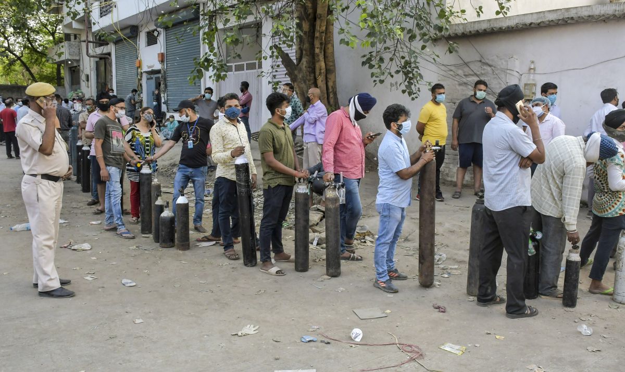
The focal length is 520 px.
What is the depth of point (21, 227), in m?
7.58
